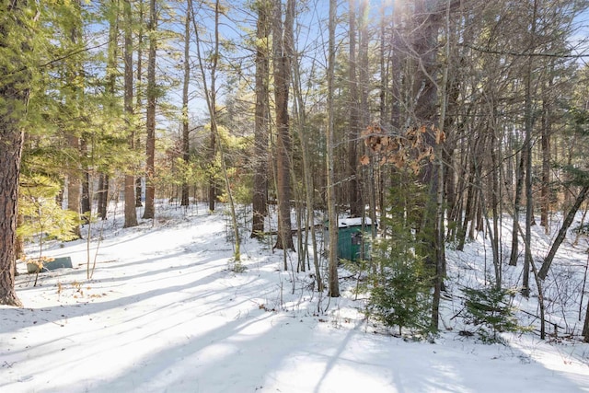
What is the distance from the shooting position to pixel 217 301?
5.07m

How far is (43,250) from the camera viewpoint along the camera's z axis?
9.46 m

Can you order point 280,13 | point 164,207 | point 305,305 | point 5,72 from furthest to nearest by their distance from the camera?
1. point 164,207
2. point 280,13
3. point 305,305
4. point 5,72

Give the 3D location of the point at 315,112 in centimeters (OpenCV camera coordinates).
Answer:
(95, -386, 1432)

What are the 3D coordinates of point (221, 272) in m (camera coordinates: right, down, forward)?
(-1.65, 1.72, 7.00)

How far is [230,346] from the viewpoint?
332cm

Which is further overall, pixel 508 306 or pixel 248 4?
pixel 248 4

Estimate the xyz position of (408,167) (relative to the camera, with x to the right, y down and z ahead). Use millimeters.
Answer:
(1877, -471, 5133)

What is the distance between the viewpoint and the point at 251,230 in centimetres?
1073

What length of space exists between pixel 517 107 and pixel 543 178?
7619 millimetres

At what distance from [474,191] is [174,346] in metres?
11.5

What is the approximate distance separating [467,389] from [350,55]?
826cm

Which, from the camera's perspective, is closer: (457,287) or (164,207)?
(457,287)

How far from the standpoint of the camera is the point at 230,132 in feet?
44.7

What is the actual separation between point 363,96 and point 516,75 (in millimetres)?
3077

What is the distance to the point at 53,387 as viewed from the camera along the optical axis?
2393 mm

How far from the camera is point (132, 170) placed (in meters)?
10.5

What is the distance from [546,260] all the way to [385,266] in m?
6.25

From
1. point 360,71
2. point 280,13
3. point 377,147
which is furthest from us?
point 360,71

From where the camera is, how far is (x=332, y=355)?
319cm

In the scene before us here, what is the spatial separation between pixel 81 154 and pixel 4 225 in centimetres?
249

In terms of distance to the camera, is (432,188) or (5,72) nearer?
(5,72)

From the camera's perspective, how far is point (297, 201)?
7410 millimetres
